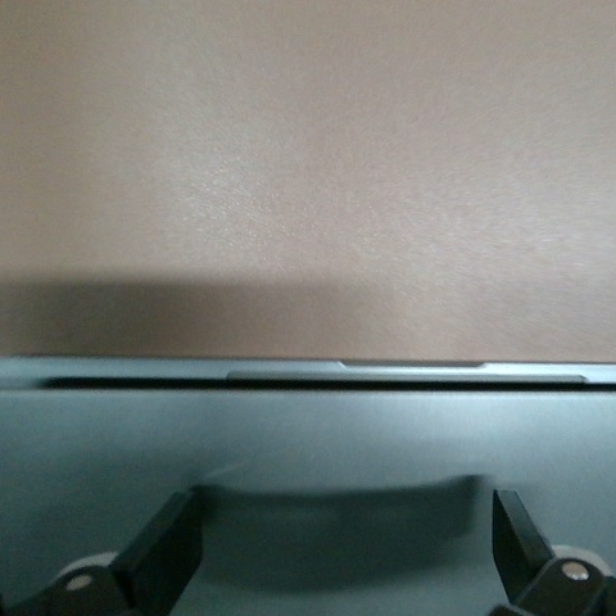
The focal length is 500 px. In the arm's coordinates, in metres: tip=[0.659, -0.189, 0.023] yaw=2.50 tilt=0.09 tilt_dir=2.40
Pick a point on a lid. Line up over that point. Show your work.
Lid: pixel (376, 449)
Spot straight below the gripper: (348, 500)
Error right in the image ≈ 0.010 m
Error up in the image ≈ 0.017 m
Image right, in the arm's axes = (cos(yaw), sin(yaw)) = (cos(2.50), sin(2.50)) = (-0.801, 0.598)
Image up, in the arm's axes = (-sin(yaw), cos(yaw)) = (-0.598, -0.801)
Move = error right × image right + error up × image up = 0.010 × (-0.801, 0.598) + 0.017 × (-0.598, -0.801) = (-0.018, -0.008) m
New position = tip + move = (0.659, -0.189) + (-0.018, -0.008) = (0.641, -0.197) m
Length of the move = √((-0.018)² + (-0.008)²) = 0.01970 m
Lined up before the move (within 0.02 m)? 0.01970 < 0.02, so yes
